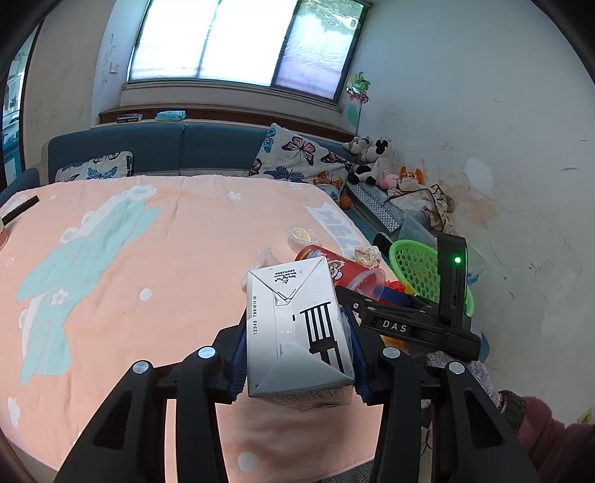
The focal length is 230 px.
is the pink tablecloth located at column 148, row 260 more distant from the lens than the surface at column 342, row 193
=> No
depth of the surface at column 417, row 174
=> 121.1 centimetres
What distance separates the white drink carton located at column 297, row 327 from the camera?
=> 8.9 centimetres
